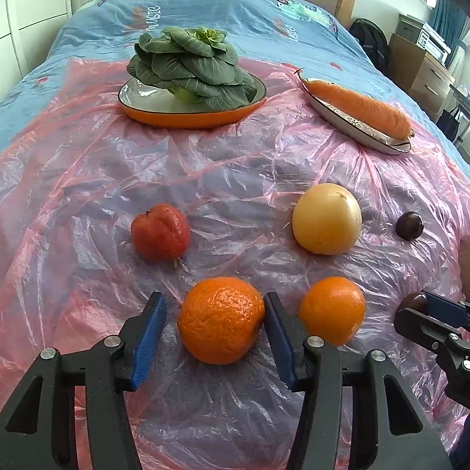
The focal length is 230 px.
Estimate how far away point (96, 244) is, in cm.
12.5
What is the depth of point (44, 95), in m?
0.253
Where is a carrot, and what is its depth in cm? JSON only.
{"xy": [380, 116], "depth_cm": 21.0}
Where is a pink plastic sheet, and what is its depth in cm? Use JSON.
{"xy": [45, 266], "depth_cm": 11.0}
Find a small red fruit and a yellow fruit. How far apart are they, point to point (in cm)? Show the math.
Small red fruit: at (160, 232), depth ≈ 11.8 cm
Yellow fruit: at (326, 214), depth ≈ 12.7 cm
Gap across the image ≈ 9.9 cm
Depth gap = 12.7 - 11.8 = 0.9 cm
Straight-line distance = √(gap across the image² + depth gap²) = √(9.9² + 0.9²) = 9.9 cm
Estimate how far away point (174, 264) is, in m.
0.129
